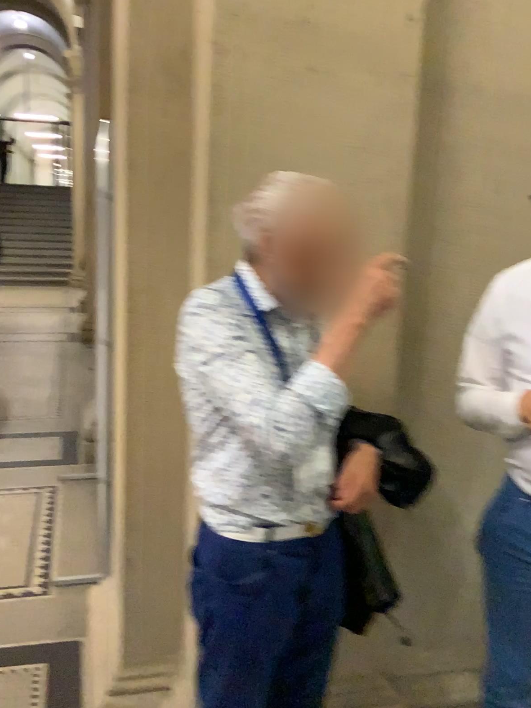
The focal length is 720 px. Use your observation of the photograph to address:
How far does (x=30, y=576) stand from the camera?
3.10 meters

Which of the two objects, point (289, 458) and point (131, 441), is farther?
point (131, 441)

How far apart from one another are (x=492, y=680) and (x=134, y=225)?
1.45 meters

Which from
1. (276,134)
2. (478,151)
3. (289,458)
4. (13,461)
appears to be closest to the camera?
(289,458)

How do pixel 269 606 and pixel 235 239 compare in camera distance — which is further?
pixel 235 239

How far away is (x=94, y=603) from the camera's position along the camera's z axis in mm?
2482

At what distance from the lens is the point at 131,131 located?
6.12 ft

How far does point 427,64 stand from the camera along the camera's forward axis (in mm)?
1906

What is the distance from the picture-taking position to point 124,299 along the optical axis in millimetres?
2003

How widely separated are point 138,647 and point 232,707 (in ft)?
2.36

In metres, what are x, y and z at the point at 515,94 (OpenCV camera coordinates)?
(0.69, -0.72, 1.98)

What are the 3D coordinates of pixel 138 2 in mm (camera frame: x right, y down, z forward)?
(-320, -883, 1763)

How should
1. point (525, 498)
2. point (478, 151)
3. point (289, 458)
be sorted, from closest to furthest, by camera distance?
point (289, 458), point (525, 498), point (478, 151)

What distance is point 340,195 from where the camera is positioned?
1.80 m

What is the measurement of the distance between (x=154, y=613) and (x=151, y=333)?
815 millimetres

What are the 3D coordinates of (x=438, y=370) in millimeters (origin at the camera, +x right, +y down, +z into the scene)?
(497, 47, 2081)

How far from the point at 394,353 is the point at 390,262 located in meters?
0.69

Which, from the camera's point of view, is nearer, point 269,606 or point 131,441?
point 269,606

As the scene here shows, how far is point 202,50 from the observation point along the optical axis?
5.46ft

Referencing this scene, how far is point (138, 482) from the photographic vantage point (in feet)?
6.69

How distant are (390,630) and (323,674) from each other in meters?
0.53

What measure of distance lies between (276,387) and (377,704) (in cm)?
121

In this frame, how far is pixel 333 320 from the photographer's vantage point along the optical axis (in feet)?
4.16
